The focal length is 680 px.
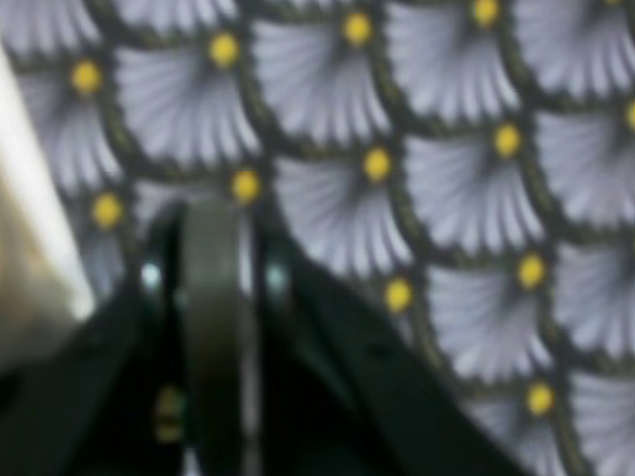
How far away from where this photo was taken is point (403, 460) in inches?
2.57

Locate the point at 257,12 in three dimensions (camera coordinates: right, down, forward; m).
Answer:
(-0.013, -0.045, 0.139)

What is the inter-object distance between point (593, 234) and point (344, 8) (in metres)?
0.070

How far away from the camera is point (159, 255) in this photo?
0.099m

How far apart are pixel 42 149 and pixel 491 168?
9.1 centimetres

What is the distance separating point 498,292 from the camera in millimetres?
146

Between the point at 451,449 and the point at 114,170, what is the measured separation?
0.090m

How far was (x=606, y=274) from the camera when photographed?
0.151 m

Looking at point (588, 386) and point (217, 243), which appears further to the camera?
point (588, 386)

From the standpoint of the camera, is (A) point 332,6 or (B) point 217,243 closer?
(B) point 217,243

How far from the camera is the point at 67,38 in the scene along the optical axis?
0.132 m

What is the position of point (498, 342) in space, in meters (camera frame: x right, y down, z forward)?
(0.037, 0.022, 0.145)

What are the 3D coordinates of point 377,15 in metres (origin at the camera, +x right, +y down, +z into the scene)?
(0.011, -0.045, 0.144)

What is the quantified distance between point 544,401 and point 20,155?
0.119 m

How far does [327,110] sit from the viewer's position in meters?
0.141

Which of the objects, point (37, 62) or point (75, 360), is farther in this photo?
point (37, 62)

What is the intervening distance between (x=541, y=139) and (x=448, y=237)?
29mm

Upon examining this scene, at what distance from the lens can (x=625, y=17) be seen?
6.08 inches

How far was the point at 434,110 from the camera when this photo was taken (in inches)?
5.72

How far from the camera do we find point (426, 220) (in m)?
0.144

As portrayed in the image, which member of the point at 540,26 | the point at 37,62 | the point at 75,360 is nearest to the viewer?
the point at 75,360

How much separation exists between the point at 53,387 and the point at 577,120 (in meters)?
0.122

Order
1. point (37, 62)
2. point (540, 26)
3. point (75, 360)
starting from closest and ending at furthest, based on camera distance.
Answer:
point (75, 360) < point (37, 62) < point (540, 26)
